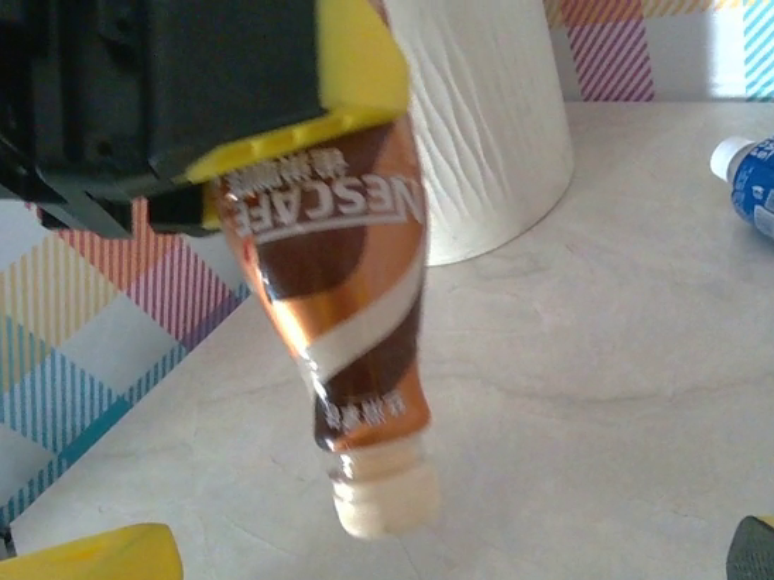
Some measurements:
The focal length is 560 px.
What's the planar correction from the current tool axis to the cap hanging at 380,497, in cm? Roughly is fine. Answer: left 2, then down 4
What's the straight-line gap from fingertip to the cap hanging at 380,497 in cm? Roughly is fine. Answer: 7
